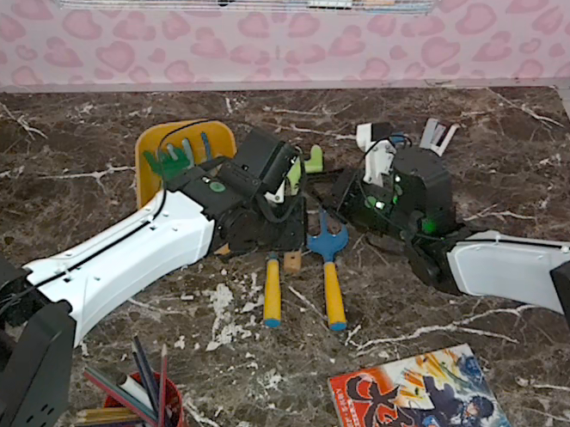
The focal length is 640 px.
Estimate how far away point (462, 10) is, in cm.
115.0
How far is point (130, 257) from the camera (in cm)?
54.1
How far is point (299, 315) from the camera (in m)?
0.940
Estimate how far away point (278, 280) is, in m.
0.965
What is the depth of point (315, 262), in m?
0.993
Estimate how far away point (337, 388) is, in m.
0.855
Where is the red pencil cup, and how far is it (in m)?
(144, 421), 0.793 m
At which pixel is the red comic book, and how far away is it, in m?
(418, 417), 0.828 m
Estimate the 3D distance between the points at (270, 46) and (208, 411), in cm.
65.1
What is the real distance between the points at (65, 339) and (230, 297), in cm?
51.4
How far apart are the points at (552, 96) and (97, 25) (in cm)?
86.5
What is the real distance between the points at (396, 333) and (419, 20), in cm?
56.3
